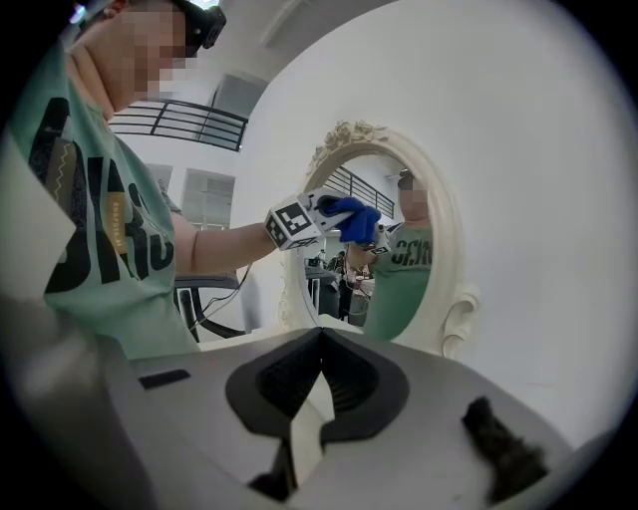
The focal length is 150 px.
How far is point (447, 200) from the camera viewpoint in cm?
19.9

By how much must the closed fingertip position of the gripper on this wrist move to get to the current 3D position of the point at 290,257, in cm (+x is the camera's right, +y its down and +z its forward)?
(-11.2, -4.1, 46.6)

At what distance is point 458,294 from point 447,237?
0.09 m

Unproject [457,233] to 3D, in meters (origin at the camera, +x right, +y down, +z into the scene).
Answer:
(0.214, -0.033, 0.189)

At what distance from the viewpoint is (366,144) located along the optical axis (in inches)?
12.84

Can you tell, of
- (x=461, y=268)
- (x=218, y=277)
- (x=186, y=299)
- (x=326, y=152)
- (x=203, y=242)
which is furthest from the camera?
(x=218, y=277)

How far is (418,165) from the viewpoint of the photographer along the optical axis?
9.12 inches

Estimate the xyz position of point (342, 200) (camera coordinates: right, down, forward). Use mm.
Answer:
(47, -120, 323)

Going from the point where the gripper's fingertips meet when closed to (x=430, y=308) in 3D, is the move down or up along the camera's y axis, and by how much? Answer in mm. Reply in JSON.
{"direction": "down", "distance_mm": 40}

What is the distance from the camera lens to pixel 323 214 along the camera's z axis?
1.043ft

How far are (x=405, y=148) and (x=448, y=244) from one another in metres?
0.21

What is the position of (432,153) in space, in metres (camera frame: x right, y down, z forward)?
(0.206, -0.187, 0.211)

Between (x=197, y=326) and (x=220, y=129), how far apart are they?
314.0 centimetres

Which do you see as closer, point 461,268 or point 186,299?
point 461,268

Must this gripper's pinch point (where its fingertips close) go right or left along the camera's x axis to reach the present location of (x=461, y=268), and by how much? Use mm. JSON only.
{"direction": "right", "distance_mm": 225}

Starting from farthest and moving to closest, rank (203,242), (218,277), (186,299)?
(218,277), (186,299), (203,242)

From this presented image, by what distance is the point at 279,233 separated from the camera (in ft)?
0.83

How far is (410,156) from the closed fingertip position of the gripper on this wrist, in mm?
335

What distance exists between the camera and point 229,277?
0.83 metres

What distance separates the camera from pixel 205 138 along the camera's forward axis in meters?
1.83

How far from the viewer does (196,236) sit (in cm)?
31.4

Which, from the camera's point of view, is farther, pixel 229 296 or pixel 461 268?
pixel 229 296

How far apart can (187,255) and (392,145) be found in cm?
53.5

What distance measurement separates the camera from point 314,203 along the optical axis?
0.31 meters

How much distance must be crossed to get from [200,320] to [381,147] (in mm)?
1041

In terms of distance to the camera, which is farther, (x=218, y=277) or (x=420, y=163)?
(x=218, y=277)

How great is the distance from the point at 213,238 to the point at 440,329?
500 millimetres
